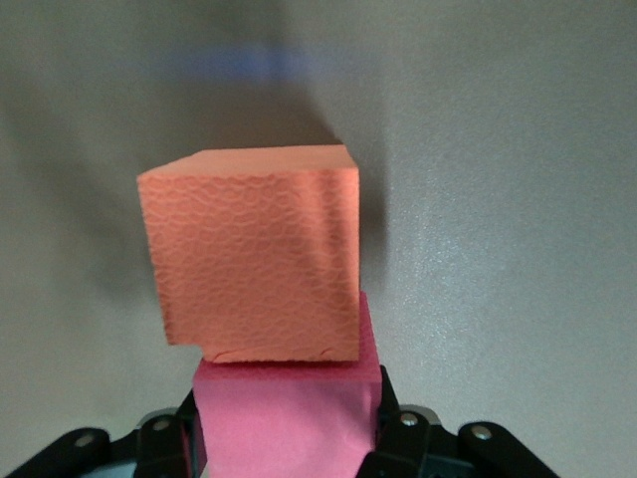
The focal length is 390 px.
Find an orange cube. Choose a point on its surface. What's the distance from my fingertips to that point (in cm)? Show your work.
Where the fingertips would meet: at (295, 380), depth ≈ 16.4 cm
Orange cube: at (253, 228), depth ≈ 10.5 cm
Forward = object depth − fingertip depth = 10.5 − 16.4 = -5.9 cm
Right of the fingertips ≈ -0.8 cm
Down from the fingertips ≈ -6.3 cm
Total distance = √(forward² + right² + down²) = √((-5.9)² + (-0.8)² + (-6.3)²) = 8.7 cm
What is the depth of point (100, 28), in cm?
14.7
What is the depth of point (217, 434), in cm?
12.0
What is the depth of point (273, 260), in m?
0.108
